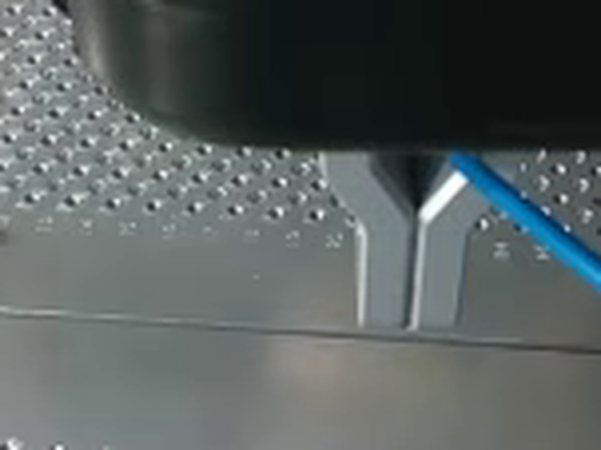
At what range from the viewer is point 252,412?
514 millimetres

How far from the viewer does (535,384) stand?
1.723ft

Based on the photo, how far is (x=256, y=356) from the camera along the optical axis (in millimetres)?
534

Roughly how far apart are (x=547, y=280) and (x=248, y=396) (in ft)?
0.497

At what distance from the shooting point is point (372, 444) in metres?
0.505

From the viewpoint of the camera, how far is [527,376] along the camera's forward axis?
0.527 meters

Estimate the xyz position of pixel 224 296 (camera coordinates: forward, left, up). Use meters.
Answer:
(0.555, 0.035, -0.033)

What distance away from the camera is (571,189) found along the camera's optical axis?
1.974 ft

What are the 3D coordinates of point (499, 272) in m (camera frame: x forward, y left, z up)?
(0.566, -0.094, -0.022)

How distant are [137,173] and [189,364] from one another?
120 mm

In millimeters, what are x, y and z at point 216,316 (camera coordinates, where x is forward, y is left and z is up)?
(548, 38, -42)

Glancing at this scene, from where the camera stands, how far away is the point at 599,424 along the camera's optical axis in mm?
512

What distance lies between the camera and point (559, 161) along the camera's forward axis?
61.5 centimetres

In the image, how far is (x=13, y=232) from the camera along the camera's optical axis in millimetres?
580

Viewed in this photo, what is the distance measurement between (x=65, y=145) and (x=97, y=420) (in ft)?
0.547
